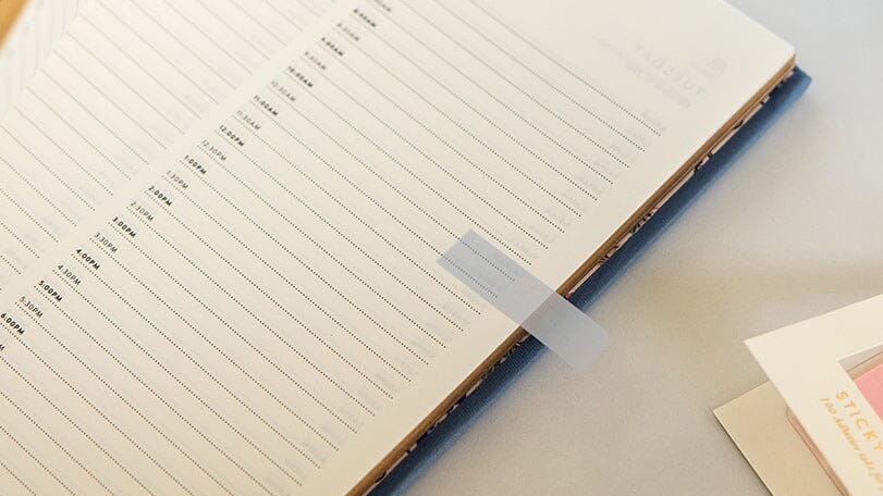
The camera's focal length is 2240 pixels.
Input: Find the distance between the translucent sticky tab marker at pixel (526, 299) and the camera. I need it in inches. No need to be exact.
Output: 23 in
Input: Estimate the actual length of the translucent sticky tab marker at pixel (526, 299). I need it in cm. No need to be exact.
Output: 5 cm
